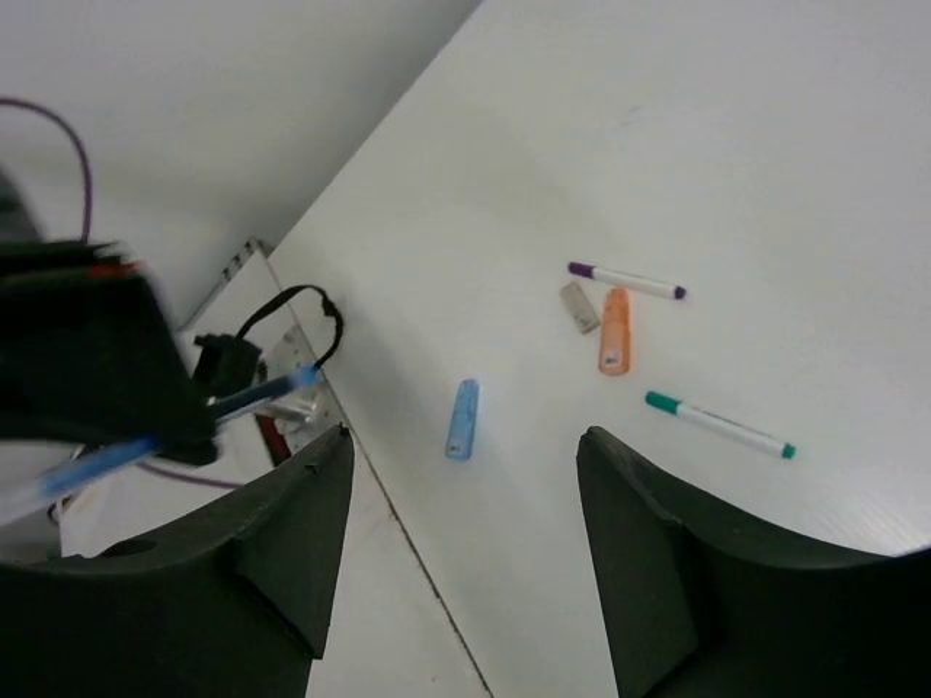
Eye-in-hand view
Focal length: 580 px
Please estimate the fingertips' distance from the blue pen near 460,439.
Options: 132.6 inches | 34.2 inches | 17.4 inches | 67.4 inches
17.4 inches
